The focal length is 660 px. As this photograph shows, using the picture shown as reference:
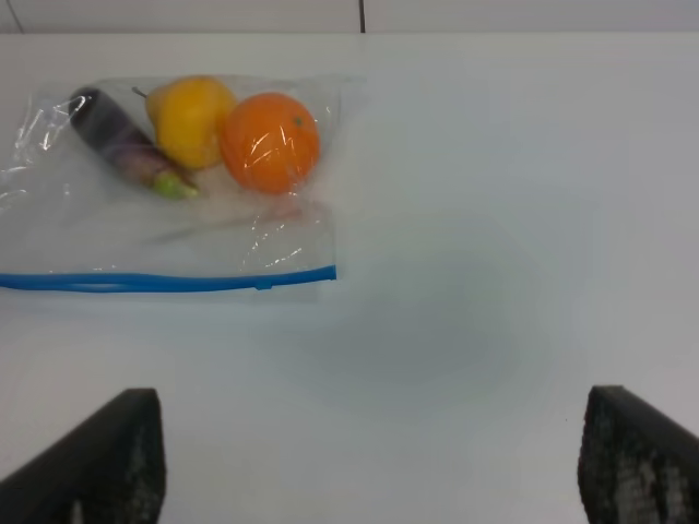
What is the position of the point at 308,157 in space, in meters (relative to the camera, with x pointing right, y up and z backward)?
(-0.030, 0.084, -0.507)

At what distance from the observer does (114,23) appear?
2.235 feet

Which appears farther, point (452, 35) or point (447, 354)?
point (452, 35)

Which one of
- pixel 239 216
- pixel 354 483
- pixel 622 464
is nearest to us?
pixel 622 464

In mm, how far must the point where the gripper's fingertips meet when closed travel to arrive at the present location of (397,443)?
273

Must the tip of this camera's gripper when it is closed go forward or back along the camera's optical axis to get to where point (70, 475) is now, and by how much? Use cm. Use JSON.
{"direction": "back", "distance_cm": 3.2}

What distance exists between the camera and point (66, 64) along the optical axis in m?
0.645

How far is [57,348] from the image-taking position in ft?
1.466

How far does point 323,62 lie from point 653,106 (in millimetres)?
296

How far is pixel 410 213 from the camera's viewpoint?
0.503 meters

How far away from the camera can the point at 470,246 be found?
0.478 metres

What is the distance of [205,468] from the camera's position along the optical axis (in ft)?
1.248

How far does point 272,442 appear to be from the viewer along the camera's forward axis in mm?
388

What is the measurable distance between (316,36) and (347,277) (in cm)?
31.1

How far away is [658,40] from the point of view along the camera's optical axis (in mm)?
624

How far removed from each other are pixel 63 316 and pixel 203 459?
0.524ft

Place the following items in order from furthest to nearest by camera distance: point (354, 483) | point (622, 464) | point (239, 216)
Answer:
1. point (239, 216)
2. point (354, 483)
3. point (622, 464)

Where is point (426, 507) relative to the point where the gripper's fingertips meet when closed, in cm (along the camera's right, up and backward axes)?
(3.8, -9.9, -23.6)

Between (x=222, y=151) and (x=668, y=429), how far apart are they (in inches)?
17.49

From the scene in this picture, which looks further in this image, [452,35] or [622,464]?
[452,35]

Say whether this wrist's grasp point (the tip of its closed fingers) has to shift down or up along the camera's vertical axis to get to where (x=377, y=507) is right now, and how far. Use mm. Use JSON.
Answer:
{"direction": "down", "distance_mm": 99}

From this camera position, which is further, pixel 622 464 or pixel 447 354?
pixel 447 354

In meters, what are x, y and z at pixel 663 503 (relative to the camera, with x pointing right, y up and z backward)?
(0.044, -0.033, -0.092)

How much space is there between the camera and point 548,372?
0.406m

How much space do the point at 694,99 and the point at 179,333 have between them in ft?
1.524

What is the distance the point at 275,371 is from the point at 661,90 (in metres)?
0.416

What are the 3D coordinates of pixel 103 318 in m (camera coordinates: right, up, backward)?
(-0.169, -0.036, -0.460)
